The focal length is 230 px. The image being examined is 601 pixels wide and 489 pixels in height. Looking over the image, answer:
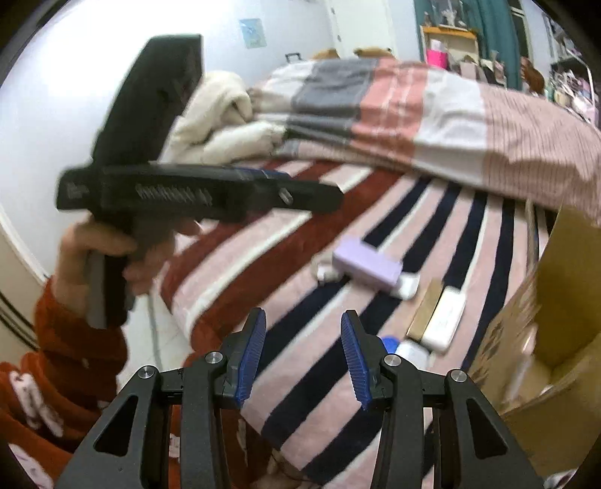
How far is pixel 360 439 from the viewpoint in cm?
16.1

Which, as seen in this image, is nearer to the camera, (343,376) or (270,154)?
(343,376)

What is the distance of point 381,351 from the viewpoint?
83mm

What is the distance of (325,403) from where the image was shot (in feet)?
0.642

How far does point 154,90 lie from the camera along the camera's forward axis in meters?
0.076

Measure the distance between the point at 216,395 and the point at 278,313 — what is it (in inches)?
8.64

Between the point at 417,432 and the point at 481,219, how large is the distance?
1.468 ft

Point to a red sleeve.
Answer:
[71,339]

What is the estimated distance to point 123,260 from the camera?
0.121 m

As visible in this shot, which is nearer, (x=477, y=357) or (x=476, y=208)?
(x=477, y=357)

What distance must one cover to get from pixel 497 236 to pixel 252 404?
456mm

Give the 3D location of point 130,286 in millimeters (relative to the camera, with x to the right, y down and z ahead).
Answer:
(-120, 21, 131)

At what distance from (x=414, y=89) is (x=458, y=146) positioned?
0.706 ft

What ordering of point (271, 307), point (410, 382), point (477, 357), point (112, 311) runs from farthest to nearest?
point (271, 307) → point (477, 357) → point (112, 311) → point (410, 382)

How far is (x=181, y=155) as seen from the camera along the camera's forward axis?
0.652 metres

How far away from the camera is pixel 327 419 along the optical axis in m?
0.183

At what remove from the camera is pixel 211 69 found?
5.226 feet

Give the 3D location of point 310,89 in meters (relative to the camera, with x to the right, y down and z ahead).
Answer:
(0.033, -0.480, 0.542)
